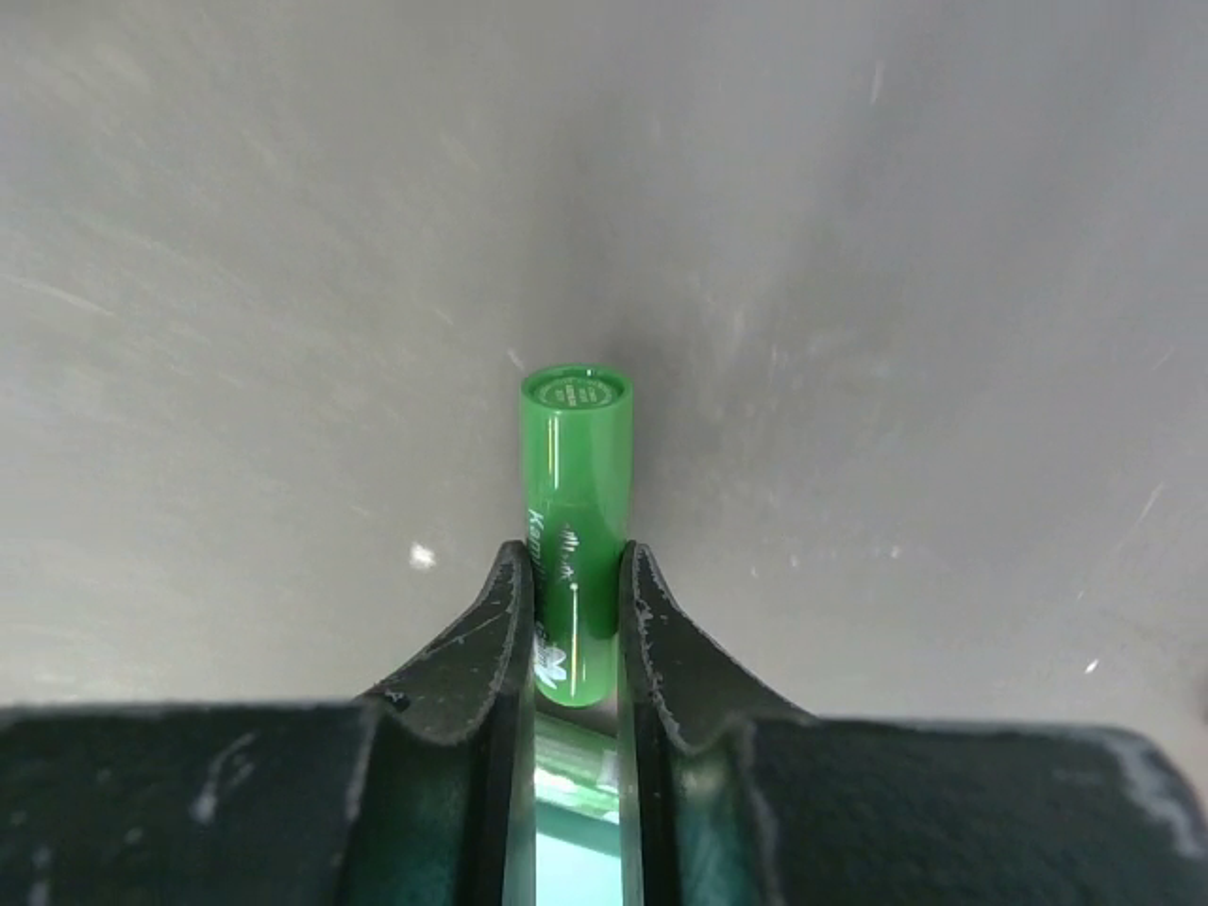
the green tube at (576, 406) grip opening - 0.02 meters
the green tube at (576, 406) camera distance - 0.12 meters
